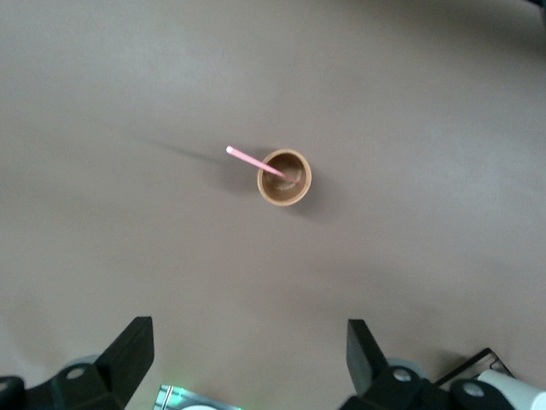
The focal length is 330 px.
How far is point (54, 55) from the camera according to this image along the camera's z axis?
57.6 centimetres

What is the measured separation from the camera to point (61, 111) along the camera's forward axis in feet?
1.952

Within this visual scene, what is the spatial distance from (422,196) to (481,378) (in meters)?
0.390

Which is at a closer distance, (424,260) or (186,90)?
(186,90)

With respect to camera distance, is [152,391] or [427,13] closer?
[427,13]

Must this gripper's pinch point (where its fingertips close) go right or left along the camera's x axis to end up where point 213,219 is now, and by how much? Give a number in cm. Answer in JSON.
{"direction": "left", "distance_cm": 10.6}

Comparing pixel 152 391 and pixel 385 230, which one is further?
pixel 152 391

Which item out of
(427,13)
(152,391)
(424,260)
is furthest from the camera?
(152,391)

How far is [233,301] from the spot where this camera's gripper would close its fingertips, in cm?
52.0

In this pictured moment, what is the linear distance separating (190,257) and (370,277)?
1.163ft

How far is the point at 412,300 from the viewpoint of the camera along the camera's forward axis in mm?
654

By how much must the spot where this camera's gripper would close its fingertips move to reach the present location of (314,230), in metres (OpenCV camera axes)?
(0.085, -0.014, 0.466)

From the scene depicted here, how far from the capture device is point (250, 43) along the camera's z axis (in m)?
0.567

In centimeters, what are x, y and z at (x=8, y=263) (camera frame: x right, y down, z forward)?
(-53.3, 11.4, 65.4)

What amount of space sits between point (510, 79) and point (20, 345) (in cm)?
108.5

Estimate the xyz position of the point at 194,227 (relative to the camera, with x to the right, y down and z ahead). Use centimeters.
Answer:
(-15.4, 4.1, 63.3)

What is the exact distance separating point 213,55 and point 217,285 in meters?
0.427

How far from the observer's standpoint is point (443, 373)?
685 mm

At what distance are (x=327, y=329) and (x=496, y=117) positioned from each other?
1.665ft

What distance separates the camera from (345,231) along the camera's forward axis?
2.064ft

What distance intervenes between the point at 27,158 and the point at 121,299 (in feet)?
1.055

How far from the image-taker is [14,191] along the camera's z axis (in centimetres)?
62.5

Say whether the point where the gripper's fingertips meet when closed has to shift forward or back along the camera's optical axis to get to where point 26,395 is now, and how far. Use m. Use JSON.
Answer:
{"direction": "back", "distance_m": 0.065}

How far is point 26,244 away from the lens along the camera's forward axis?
0.646 meters

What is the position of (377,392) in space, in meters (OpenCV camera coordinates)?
(0.030, 0.054, 0.095)

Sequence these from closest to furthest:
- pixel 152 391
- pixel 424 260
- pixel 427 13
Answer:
pixel 427 13
pixel 424 260
pixel 152 391

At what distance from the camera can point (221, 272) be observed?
0.650 meters
